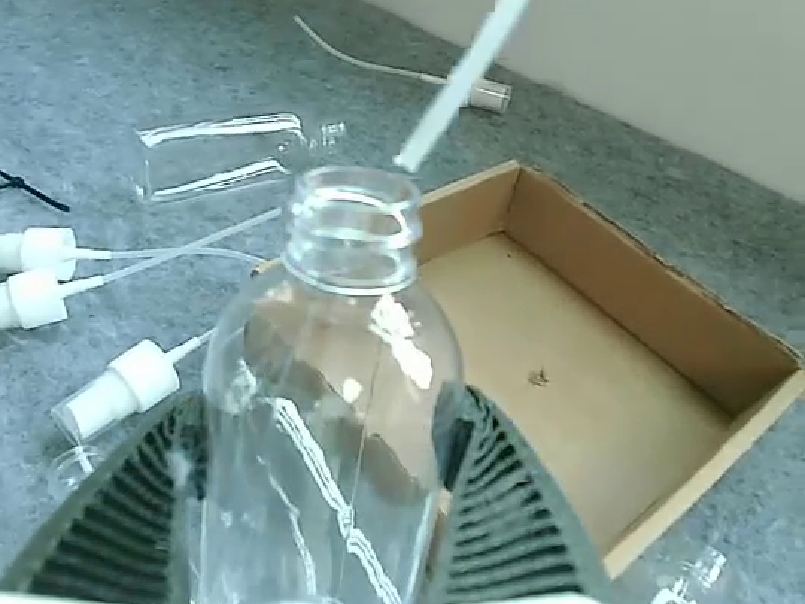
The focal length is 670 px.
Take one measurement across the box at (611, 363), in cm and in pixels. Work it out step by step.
Actual size ≈ 15.4 cm
Endpoints: (447, 187), (718, 478)
Size in the image = √((718 - 447)² + (478 - 187)²) = 398 px
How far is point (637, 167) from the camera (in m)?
0.411
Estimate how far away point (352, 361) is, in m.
0.100
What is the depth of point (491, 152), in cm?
40.2
